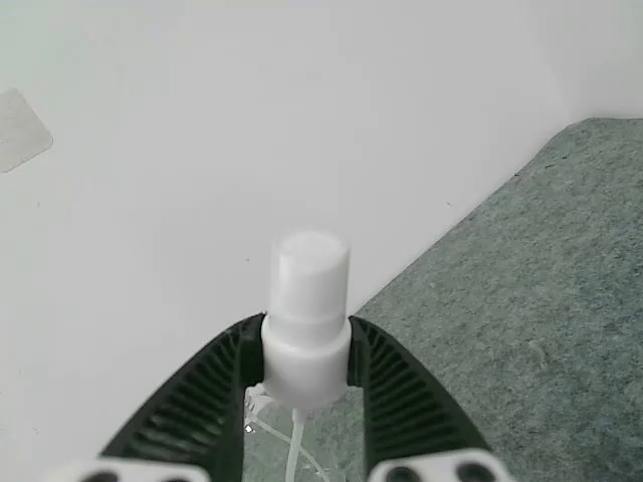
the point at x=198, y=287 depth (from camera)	42.5 centimeters
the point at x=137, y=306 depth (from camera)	41.7 centimeters
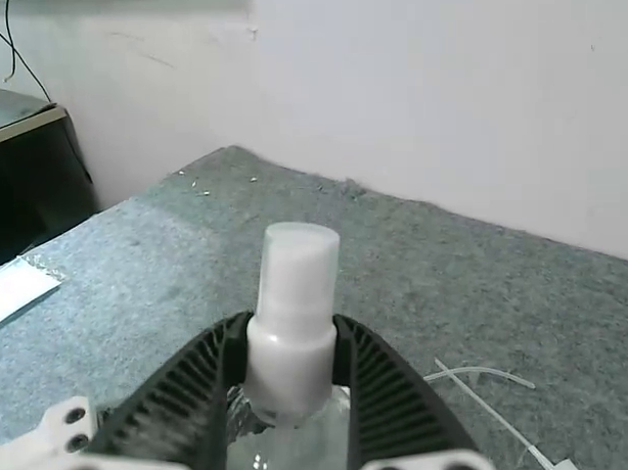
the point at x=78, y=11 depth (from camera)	74.1 centimeters
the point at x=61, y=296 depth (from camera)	46.0 centimeters
